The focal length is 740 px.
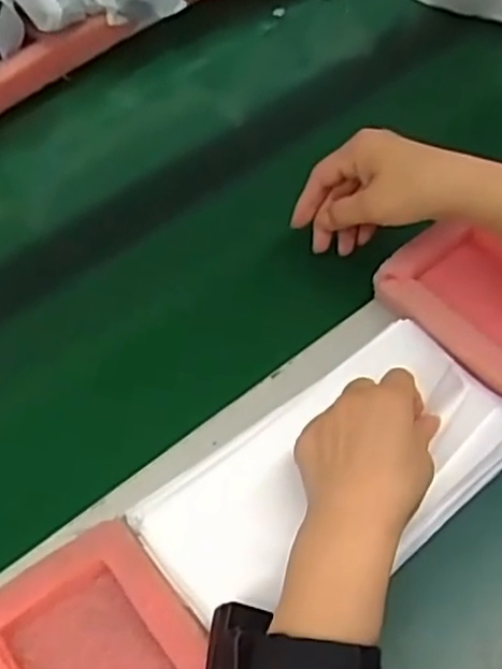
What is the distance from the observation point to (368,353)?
508mm

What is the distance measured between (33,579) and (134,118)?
0.491 meters

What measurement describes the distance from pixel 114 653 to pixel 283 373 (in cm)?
21.6

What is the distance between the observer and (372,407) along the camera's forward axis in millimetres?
426

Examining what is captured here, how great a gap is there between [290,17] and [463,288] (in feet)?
1.331

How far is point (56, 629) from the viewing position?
43.2cm

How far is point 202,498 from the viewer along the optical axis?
18.29 inches

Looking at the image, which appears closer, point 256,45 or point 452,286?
point 452,286

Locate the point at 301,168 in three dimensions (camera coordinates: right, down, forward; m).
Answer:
(0.046, -0.146, 0.678)

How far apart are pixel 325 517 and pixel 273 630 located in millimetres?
63

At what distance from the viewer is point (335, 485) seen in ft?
1.272

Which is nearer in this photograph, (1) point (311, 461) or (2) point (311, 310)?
(1) point (311, 461)

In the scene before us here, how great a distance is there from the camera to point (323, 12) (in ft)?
2.655

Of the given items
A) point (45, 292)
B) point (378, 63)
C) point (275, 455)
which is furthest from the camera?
point (378, 63)

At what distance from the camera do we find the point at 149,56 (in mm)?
779

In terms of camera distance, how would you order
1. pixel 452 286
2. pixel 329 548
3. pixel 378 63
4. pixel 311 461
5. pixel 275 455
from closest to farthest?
pixel 329 548
pixel 311 461
pixel 275 455
pixel 452 286
pixel 378 63

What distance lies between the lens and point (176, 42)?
0.791m

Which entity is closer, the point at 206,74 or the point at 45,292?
the point at 45,292

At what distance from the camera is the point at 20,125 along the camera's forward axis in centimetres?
73.5

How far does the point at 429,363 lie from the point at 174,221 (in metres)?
0.263

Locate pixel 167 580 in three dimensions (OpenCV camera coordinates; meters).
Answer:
(-0.050, 0.146, 0.432)

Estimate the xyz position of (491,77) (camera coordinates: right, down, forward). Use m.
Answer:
(0.234, -0.247, 0.737)

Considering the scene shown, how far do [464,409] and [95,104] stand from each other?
0.481 metres
